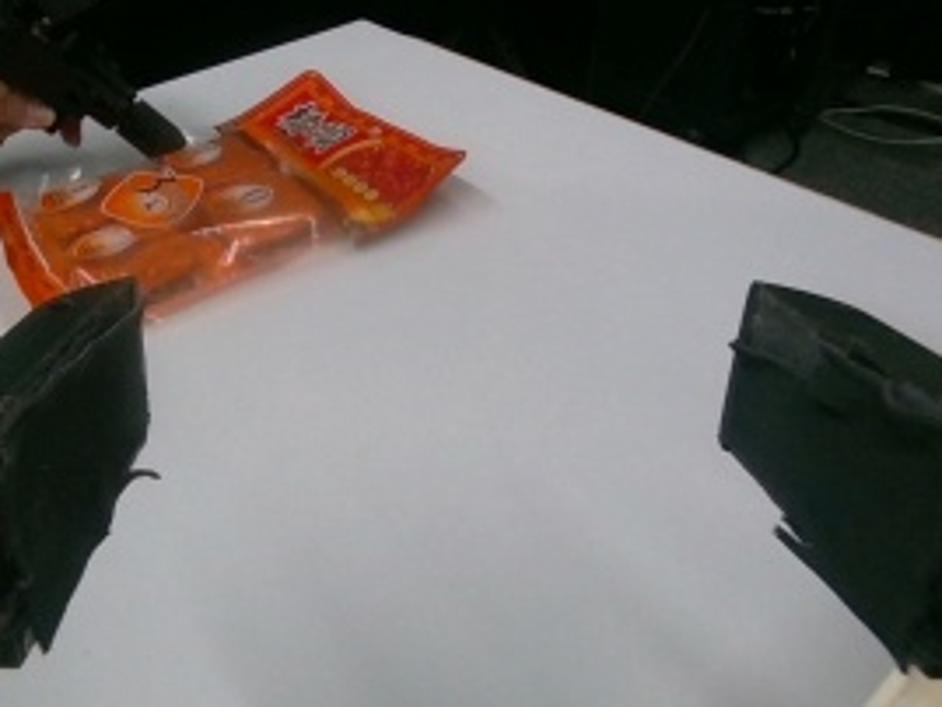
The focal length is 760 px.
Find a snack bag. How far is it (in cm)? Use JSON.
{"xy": [306, 176], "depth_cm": 46.7}
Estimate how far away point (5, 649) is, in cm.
7.0
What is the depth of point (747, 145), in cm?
173.3
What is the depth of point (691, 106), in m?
1.59
